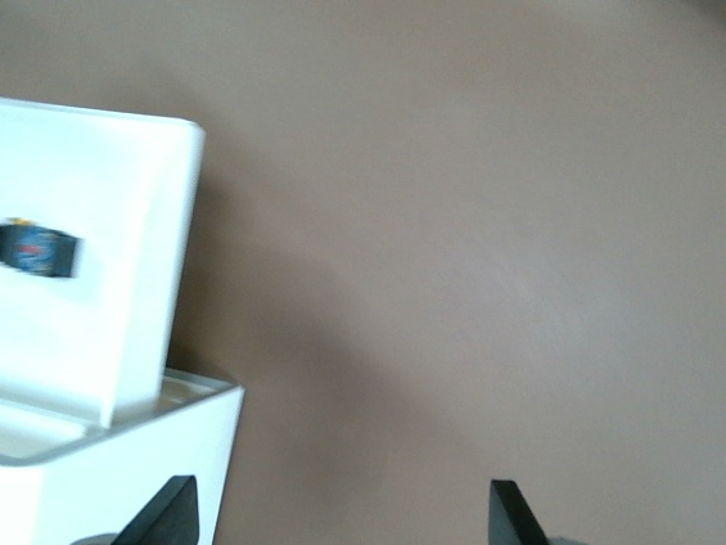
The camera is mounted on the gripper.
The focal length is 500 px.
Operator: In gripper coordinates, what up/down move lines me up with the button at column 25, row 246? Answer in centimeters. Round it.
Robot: up: 8 centimeters
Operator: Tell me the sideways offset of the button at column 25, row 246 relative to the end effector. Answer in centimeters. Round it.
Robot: left: 25 centimeters
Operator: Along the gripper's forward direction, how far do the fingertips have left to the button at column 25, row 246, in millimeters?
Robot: 211 millimeters
